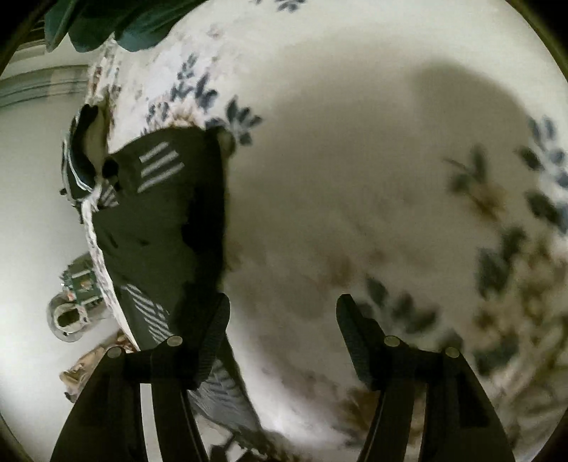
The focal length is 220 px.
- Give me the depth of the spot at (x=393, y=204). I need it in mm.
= 109
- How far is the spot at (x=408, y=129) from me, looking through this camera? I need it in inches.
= 3.6
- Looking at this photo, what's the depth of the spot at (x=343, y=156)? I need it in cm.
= 11.3
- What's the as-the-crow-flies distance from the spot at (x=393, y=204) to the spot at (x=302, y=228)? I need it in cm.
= 5.8
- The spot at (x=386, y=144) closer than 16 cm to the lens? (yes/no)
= yes
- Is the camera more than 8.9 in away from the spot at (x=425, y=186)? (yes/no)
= no
